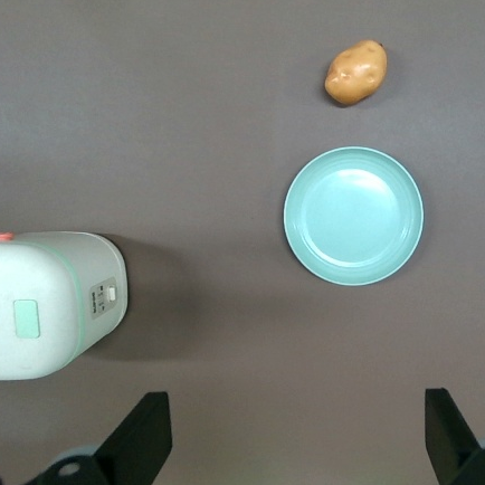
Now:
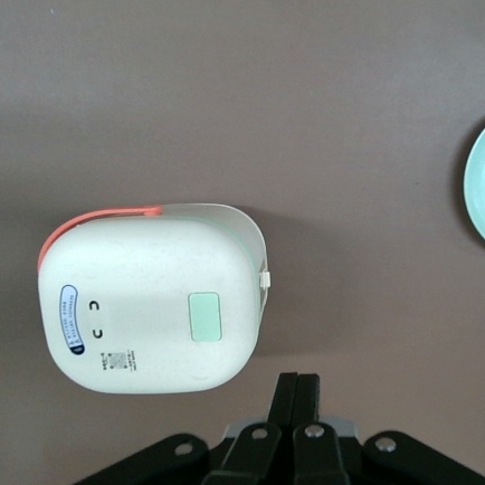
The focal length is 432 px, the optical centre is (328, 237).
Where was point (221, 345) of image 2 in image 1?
[40, 342]
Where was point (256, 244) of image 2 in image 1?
[99, 265]
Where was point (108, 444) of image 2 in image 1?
[0, 434]
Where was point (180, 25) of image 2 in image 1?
[60, 91]
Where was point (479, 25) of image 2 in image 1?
[297, 91]
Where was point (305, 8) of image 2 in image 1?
[157, 78]
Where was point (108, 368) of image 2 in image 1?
out of view
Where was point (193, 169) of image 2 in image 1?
[71, 204]
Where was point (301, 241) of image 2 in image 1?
[158, 264]
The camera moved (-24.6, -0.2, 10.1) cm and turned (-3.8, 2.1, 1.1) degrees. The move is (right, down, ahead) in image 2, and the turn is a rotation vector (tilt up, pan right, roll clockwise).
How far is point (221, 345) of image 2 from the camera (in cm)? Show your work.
In image 1: (40, 342)
Lens distortion: small
Corrected for the turn = (40, 342) rotated by (3.8, -2.1, -1.1) degrees = (23, 320)
Shift in x = 23 − 221 = -198 px
Pixels from centre = 23 − 328 = -305 px
Depth = (focal length × move right − pixels from centre × move ahead) ÷ shift = (432 × (-24.6) − (-305) × 10.1) ÷ (-198) = (-10627.2 − (-3080.5)) ÷ (-198) = -7546.7 ÷ (-198) = 38.1 cm
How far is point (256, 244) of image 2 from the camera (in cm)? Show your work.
In image 1: (99, 265)
Lens distortion: small
Corrected for the turn = (99, 265) rotated by (3.8, -2.1, -1.1) degrees = (79, 241)
Shift in x = 79 − 256 = -177 px
Pixels from centre = 79 − 328 = -249 px
Depth = (focal length × move right − pixels from centre × move ahead) ÷ shift = (432 × (-24.6) − (-249) × 10.1) ÷ (-177) = (-10627.2 − (-2514.9)) ÷ (-177) = -8112.3 ÷ (-177) = 45.8 cm
